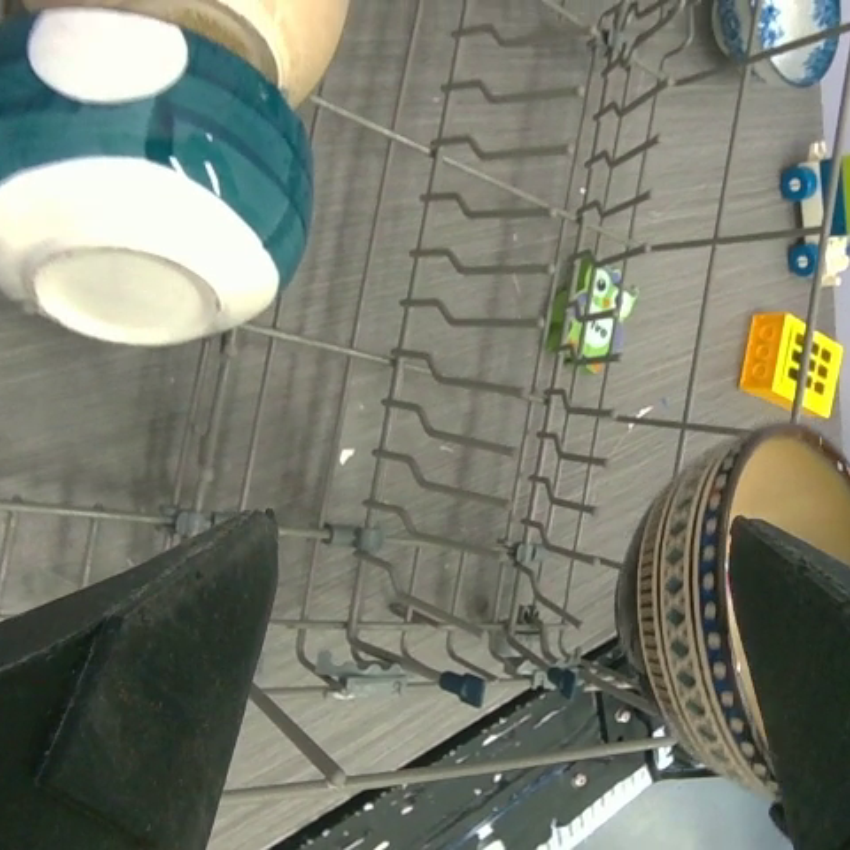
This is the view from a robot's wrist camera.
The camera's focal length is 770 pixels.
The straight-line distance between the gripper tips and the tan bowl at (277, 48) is 0.19 metres.
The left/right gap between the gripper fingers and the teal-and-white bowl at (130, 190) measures 0.10 metres to the left.
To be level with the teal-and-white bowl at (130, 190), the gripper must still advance 0.11 metres.
